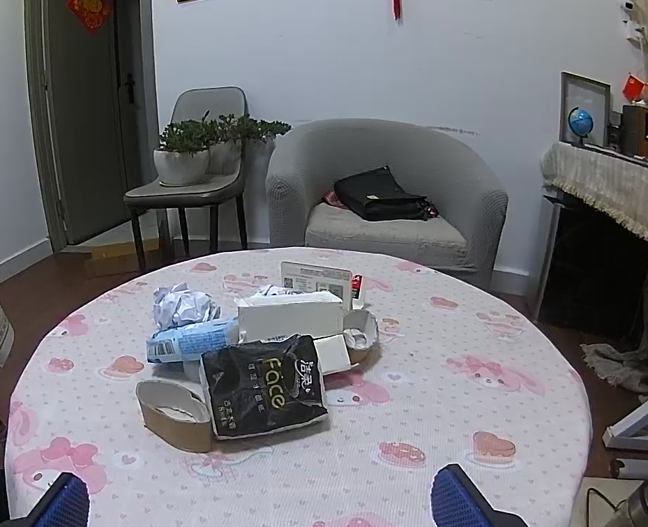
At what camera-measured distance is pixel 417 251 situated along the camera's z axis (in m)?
1.221

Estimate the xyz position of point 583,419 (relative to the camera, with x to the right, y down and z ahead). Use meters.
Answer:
(0.204, 0.105, 0.270)

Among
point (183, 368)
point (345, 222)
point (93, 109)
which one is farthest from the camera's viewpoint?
point (93, 109)

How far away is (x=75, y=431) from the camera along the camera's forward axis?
0.237 meters

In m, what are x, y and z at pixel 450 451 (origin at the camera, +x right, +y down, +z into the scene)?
(0.083, 0.113, 0.243)

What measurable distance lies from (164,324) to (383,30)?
1.633 m

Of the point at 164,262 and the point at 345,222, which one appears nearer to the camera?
the point at 345,222

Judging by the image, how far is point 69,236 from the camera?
7.658 feet

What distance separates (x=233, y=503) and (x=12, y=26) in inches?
104.95

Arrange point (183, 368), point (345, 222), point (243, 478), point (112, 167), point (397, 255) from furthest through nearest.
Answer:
1. point (112, 167)
2. point (345, 222)
3. point (397, 255)
4. point (183, 368)
5. point (243, 478)

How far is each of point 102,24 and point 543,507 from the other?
3158mm

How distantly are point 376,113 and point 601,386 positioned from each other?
130.7 centimetres

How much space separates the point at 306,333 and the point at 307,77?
5.334 feet

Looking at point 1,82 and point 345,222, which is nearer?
point 345,222

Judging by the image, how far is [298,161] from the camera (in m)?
1.268

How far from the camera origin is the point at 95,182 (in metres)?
2.507

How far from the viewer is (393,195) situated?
4.681 feet

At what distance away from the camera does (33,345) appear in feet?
4.139

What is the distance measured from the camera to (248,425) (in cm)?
23.6

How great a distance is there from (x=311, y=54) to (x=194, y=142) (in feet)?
2.101

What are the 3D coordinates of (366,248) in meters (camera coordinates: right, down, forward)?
(0.122, -0.044, 1.234)

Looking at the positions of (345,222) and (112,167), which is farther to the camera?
(112,167)

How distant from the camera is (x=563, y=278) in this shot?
1.460 metres
